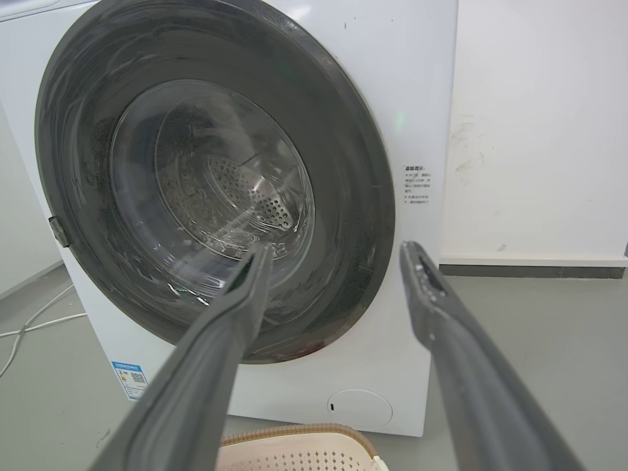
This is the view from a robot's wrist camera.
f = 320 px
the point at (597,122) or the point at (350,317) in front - the point at (350,317)
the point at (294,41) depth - 30.0 cm
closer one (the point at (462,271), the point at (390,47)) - the point at (390,47)
